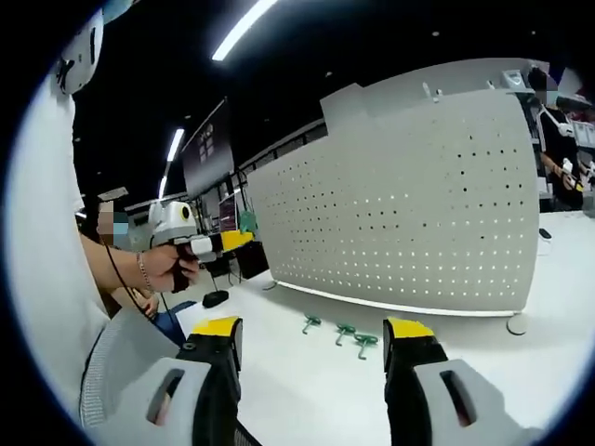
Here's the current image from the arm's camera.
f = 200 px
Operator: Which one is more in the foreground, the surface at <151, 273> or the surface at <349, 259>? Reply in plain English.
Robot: That's the surface at <151, 273>.
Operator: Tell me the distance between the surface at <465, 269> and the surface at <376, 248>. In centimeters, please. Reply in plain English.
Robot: roughly 18.0 cm
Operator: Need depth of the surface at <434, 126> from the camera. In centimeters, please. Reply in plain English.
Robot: 23.0 cm from the camera.
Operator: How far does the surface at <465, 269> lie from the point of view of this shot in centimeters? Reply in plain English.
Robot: Approximately 25.1 cm.
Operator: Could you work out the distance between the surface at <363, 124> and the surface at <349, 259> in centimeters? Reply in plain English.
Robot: They're about 27.9 cm apart.
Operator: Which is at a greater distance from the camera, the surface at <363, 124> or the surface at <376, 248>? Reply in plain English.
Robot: It would be the surface at <376, 248>.
